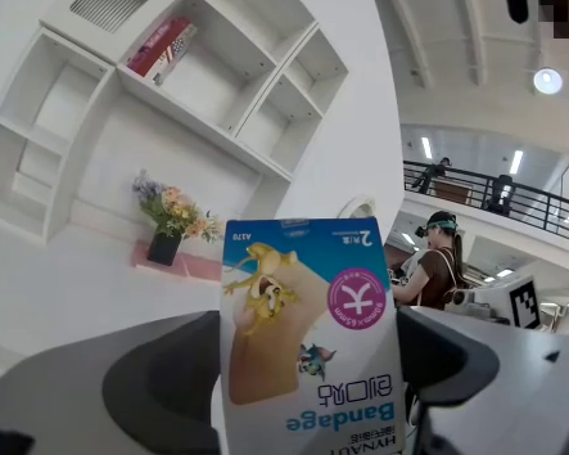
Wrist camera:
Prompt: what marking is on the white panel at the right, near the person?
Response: a blocky black and white marker

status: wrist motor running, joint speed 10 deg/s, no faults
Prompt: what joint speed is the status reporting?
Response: The joint speed is 10 deg/s.

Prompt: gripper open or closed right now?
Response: It's closed on an item, with the jaws held apart by it.

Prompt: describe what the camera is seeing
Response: A gripper holds an upside-down bandage box in front of white shelves with a flower pot, while a person wearing headgear stands in the background on the right.

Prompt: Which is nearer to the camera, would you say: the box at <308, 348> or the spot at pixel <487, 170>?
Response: The box at <308, 348>

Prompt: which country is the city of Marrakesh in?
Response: Morocco

